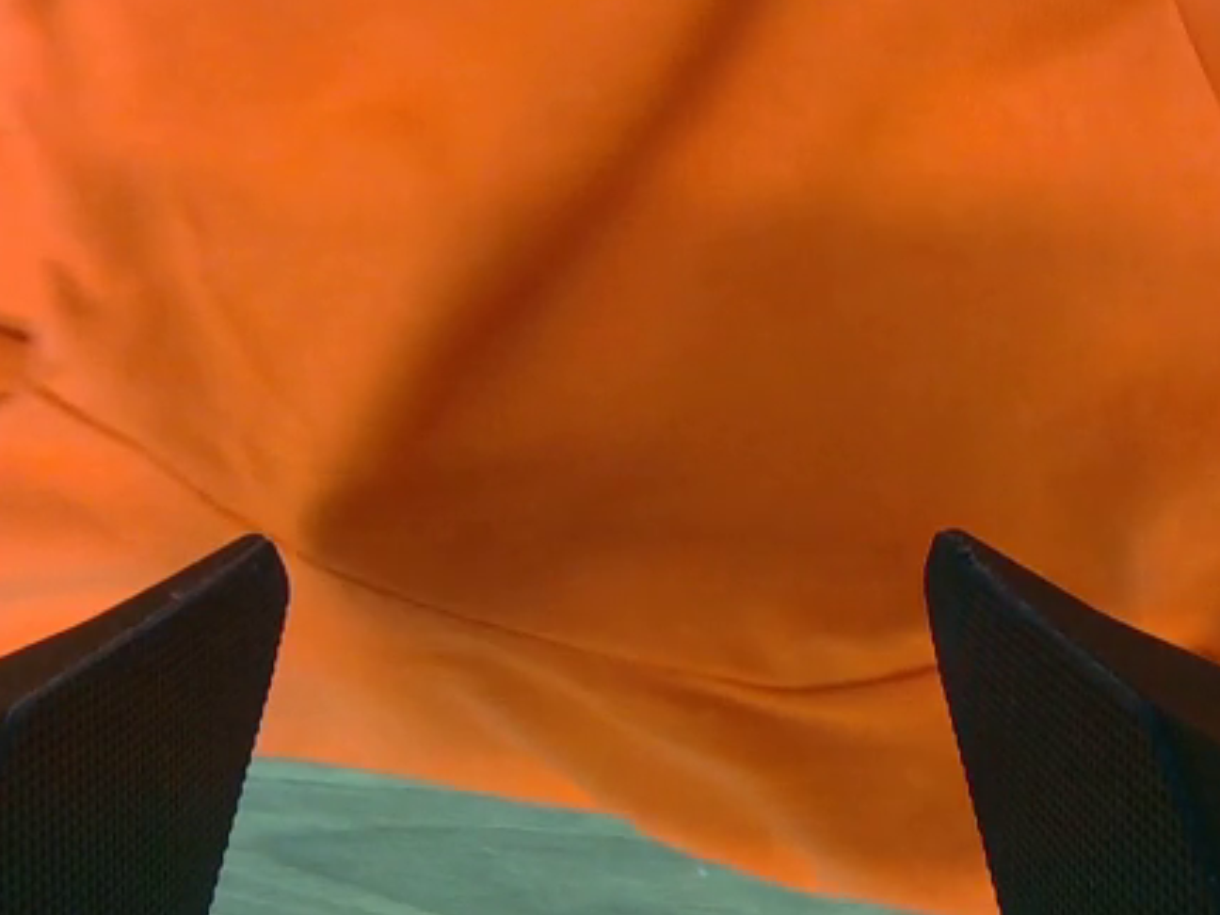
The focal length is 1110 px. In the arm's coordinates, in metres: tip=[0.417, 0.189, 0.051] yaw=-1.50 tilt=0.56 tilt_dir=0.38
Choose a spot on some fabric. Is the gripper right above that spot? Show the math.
Fabric: pixel (594, 182)
Spot straight below the gripper: (642, 471)
Offset right in the image ≈ -0.006 m
Offset up in the image ≈ 0.047 m
Image right, in the arm's axes = (cos(yaw), sin(yaw)) = (cos(-1.50), sin(-1.50)) = (0.071, -0.997)
Image up, in the arm's axes = (-sin(yaw), cos(yaw)) = (0.997, 0.071)
Move = offset right · image right + offset up · image up = -0.006 · (0.071, -0.997) + 0.047 · (0.997, 0.071) = (0.046, 0.009) m
Target = tip + move = (0.417, 0.189) + (0.046, 0.009) = (0.463, 0.198) m
Length of the move = √(0.046² + 0.009²) = 0.047 m
Lined up (within 0.02 m)? 0.047 ≥ 0.02, so no
